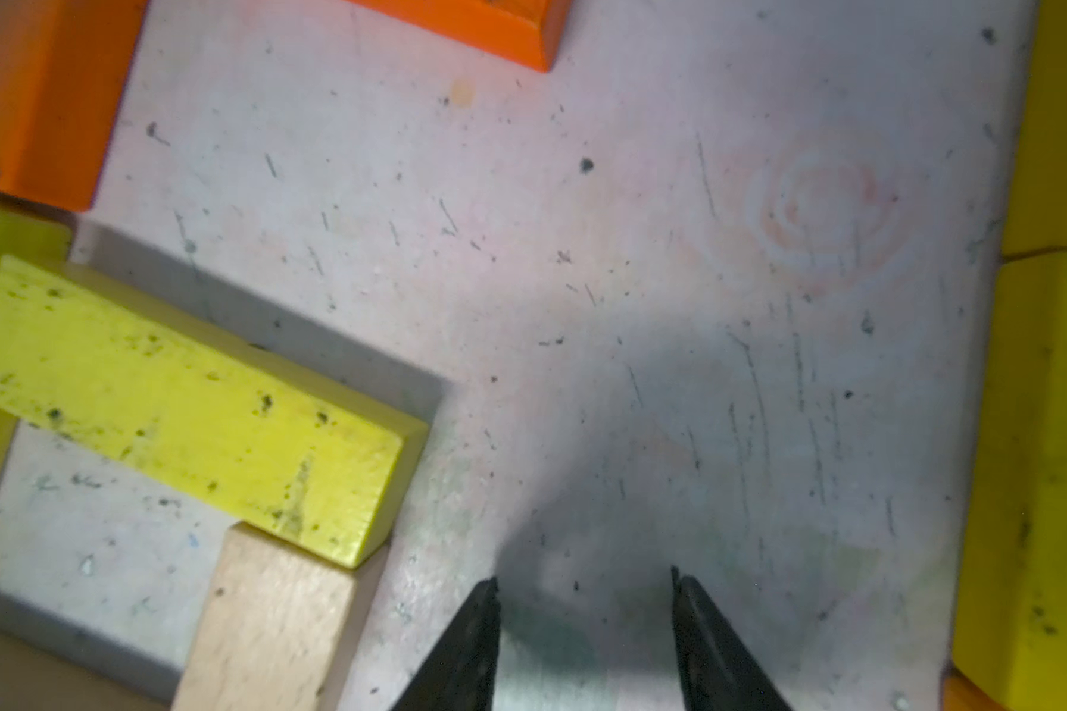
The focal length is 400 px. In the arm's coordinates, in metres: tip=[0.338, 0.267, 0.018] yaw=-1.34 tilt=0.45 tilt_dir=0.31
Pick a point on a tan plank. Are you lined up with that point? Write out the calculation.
Tan plank: pixel (287, 605)
Where the gripper would land: (578, 587)
Error right in the image ≈ -0.063 m
Error up in the image ≈ 0.002 m
Image right, in the arm's axes = (cos(yaw), sin(yaw)) = (cos(-1.34), sin(-1.34)) = (0.229, -0.973)
Image up, in the arm's axes = (-sin(yaw), cos(yaw)) = (0.973, 0.229)
Move = error right · image right + error up · image up = -0.063 · (0.229, -0.973) + 0.002 · (0.973, 0.229) = (-0.012, 0.062) m
Target = tip + move = (0.338, 0.267) + (-0.012, 0.062) = (0.326, 0.329) m
Length of the move = √((-0.012)² + 0.062²) = 0.063 m
Lined up (within 0.02 m)? 0.063 ≥ 0.02, so no
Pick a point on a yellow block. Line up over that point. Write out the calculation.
Yellow block: pixel (124, 375)
Where the gripper would land: (578, 587)
Error right in the image ≈ -0.096 m
Error up in the image ≈ 0.047 m
Image right, in the arm's axes = (cos(yaw), sin(yaw)) = (cos(-1.34), sin(-1.34)) = (0.229, -0.973)
Image up, in the arm's axes = (-sin(yaw), cos(yaw)) = (0.973, 0.229)
Move = error right · image right + error up · image up = -0.096 · (0.229, -0.973) + 0.047 · (0.973, 0.229) = (0.024, 0.104) m
Target = tip + move = (0.338, 0.267) + (0.024, 0.104) = (0.362, 0.371) m
Length of the move = √(0.024² + 0.104²) = 0.107 m
Lined up before moving (within 0.02 m)? 0.107 ≥ 0.02, so no
